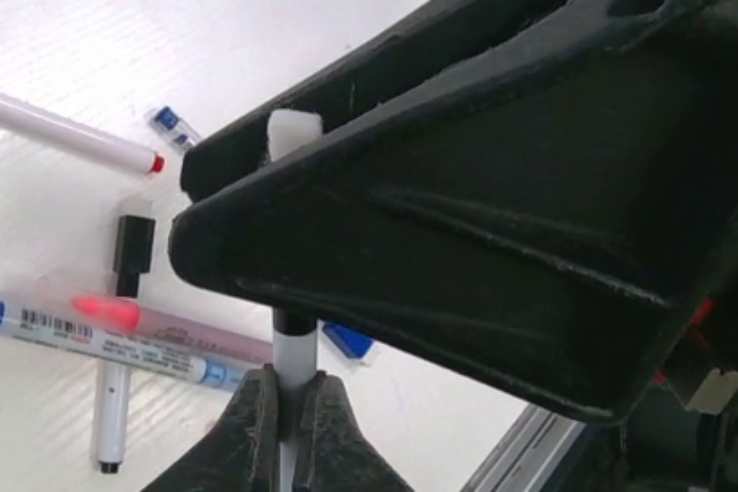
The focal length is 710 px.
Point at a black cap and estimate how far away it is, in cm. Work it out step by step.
Pixel: (136, 228)
Opposite edges: (129, 295), (136, 215)
Apparent size = √((136 - 129)² + (295 - 215)²) = 80 px
Real size ≈ 3.2 cm
Depth = focal length · real size / apparent size = 710 · 3.2 / 80 = 28.4 cm
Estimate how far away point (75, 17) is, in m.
0.28
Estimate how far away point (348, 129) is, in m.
0.11
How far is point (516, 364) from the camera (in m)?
0.12
